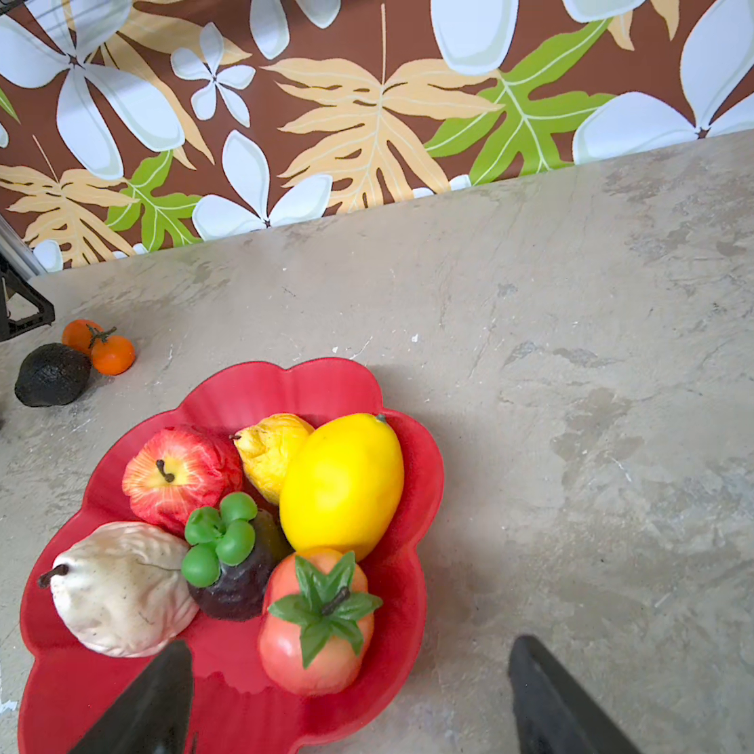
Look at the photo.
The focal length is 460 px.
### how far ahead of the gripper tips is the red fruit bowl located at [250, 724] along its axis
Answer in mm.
75 millimetres forward.

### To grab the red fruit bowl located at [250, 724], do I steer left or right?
Left.

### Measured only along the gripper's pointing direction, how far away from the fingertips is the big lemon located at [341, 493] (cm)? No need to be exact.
13 centimetres more.

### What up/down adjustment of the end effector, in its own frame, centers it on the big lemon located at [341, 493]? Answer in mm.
The gripper should go 53 millimetres down.

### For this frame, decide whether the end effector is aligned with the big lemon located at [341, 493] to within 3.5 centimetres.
No

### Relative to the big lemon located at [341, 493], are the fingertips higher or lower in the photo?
The fingertips are lower in the photo.

